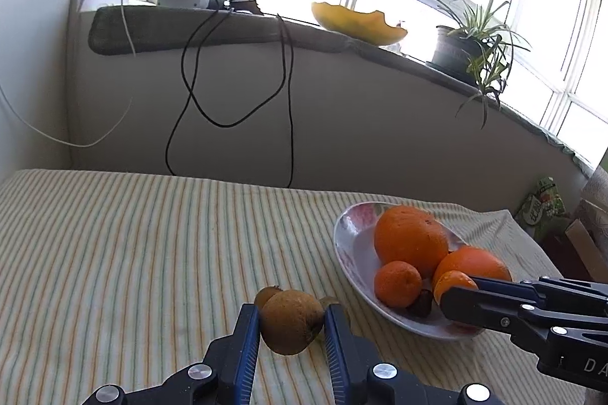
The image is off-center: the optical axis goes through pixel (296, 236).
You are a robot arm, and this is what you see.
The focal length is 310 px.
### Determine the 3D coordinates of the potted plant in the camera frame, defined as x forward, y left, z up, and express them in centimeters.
(45.1, -35.9, 35.6)

